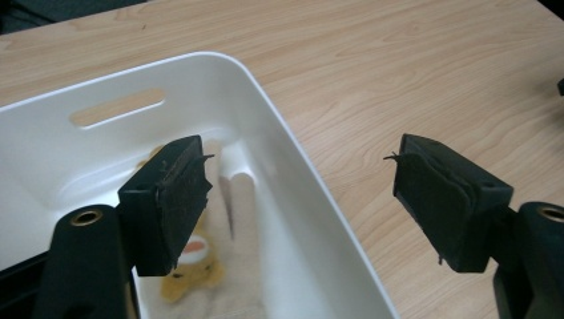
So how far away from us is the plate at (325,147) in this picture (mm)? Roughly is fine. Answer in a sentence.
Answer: I can't see the plate here.
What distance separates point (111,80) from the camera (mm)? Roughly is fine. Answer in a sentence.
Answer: It's 209 mm away.
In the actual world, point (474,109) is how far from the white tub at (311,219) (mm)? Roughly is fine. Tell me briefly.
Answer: Best guess: 277 mm.
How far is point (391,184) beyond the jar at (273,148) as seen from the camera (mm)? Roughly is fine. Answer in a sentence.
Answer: I can't tell, because I don't see any jar.
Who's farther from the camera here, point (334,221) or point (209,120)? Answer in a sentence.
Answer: Point (209,120) is the more distant one.
